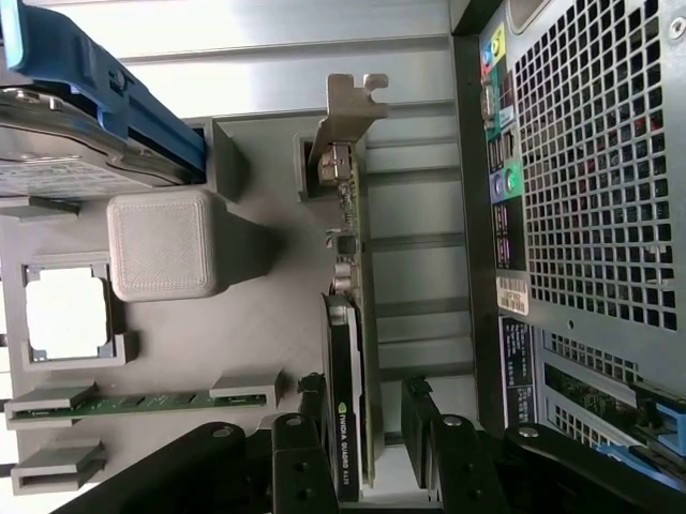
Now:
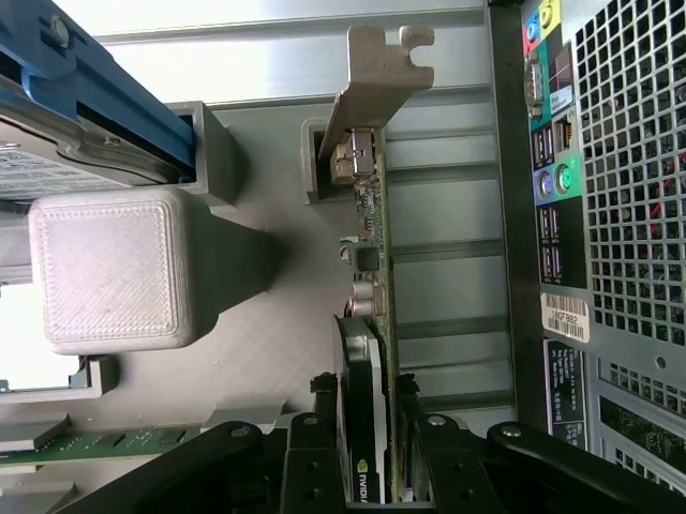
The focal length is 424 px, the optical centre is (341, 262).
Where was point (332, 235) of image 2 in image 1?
[320, 228]
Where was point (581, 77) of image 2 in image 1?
[519, 99]
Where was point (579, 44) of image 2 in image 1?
[517, 73]
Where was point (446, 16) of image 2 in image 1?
[418, 41]
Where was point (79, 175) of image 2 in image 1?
[115, 178]
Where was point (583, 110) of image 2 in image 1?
[521, 126]
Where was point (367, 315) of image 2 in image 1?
[346, 291]
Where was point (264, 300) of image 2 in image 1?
[263, 283]
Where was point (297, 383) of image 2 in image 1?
[291, 354]
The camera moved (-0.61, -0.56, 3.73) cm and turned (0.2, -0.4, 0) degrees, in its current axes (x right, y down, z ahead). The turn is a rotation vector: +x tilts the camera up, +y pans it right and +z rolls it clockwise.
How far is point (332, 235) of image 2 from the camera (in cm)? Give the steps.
Match in image 1: (320, 228)
Lens distortion: small
Without the rotation = (320, 228) rotated by (-0.2, 0.4, 0) degrees = (323, 229)
Shift in x = 323 - 332 = -9 px, too small to triangulate
Depth by eye: about 21.2 cm
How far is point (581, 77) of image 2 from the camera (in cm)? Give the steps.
Match in image 1: (519, 99)
Lens distortion: small
Without the rotation = (519, 99) rotated by (-0.2, 0.4, 0) degrees = (522, 100)
Shift in x = 522 - 581 = -59 px
Pixels from centre = 522 - 341 = 181 px
Depth = (focal length * move right - pixels from centre * move ahead) / shift = (424 * (-0.61) - 181 * 3.73) / (-59) = (-258.64 - 675.13) / (-59) = -933.77 / (-59) = 15.8 cm
